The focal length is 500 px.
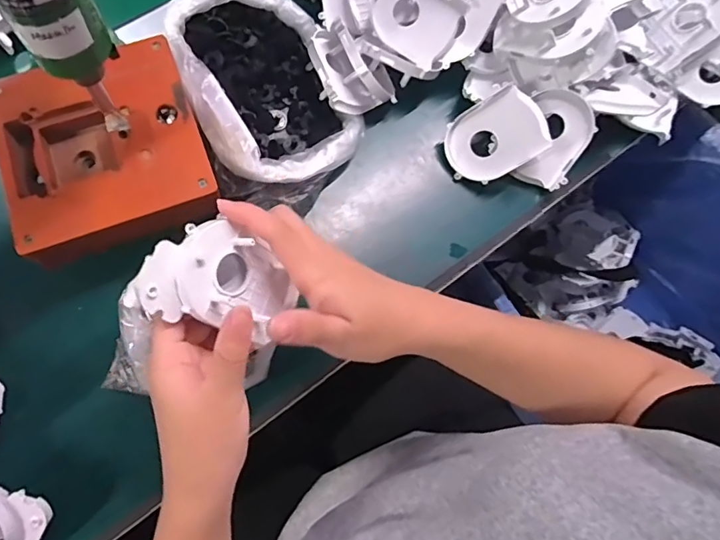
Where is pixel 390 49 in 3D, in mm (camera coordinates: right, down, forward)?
(26, -199, 438)

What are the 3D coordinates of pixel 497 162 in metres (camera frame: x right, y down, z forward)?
(0.121, -0.100, 0.466)

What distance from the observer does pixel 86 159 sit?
1.268ft

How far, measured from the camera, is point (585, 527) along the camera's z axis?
0.895ft

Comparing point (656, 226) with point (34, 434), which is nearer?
point (34, 434)

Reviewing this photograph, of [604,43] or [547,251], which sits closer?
[604,43]

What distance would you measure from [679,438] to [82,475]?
38.5 centimetres

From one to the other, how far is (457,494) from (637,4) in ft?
1.477

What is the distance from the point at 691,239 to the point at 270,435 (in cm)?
64.7

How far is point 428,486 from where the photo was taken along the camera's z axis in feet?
1.168

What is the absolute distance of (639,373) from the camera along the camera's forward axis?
379 millimetres

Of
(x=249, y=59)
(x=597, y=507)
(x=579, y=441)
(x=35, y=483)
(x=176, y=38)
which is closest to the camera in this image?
(x=597, y=507)

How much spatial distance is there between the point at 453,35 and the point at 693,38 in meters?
0.223

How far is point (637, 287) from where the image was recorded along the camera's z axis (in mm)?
937

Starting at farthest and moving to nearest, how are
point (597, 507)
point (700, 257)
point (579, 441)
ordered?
point (700, 257)
point (579, 441)
point (597, 507)

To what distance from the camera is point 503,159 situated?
1.518 feet

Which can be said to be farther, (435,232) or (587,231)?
(587,231)

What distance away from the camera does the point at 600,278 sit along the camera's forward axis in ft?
2.709

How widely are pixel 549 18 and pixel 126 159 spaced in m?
0.356

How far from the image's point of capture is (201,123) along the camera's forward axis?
395 millimetres

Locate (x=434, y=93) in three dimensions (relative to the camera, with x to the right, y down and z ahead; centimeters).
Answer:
(7.0, -17.4, 48.4)

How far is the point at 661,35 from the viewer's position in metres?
0.500

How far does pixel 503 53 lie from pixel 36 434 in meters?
0.497
